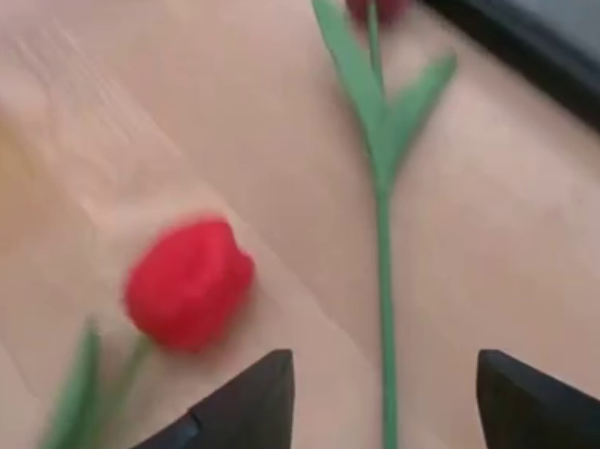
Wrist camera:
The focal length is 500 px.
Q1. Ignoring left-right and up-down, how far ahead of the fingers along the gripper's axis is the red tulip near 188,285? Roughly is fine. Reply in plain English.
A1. Along where the gripper points, the separation between its tips and the red tulip near 188,285 is 5 cm.

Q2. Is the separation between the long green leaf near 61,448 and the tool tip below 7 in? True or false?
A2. True

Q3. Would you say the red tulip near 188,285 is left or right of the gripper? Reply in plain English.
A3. To center on the red tulip near 188,285, the arm must translate left.

